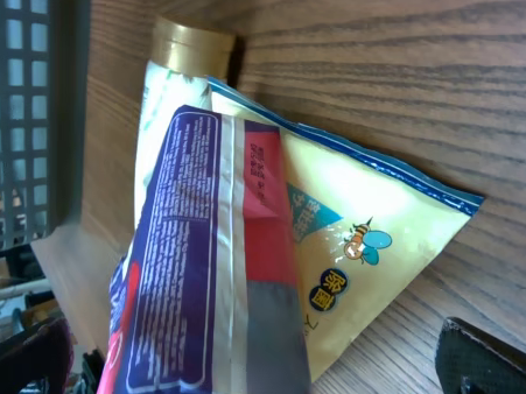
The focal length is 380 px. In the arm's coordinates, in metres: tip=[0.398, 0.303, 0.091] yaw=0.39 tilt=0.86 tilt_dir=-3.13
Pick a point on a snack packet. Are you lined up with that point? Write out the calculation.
Snack packet: pixel (378, 217)
Going straight down, the gripper lands at: (406, 265)
Error right in the picture ≈ -0.012 m
Error up in the picture ≈ 0.019 m
Picture right, in the arm's axes = (cos(yaw), sin(yaw)) = (cos(0.39), sin(0.39)) = (0.925, 0.380)
Picture up, in the arm's axes = (-sin(yaw), cos(yaw)) = (-0.380, 0.925)
Move = error right * picture right + error up * picture up = -0.012 * (0.925, 0.380) + 0.019 * (-0.380, 0.925) = (-0.018, 0.013) m
Target = tip + move = (0.398, 0.303) + (-0.018, 0.013) = (0.380, 0.316) m
Distance to move = sqrt((-0.018)^2 + 0.013^2) = 0.022 m
Lined up (within 0.02 m)? 0.022 >= 0.02, so no
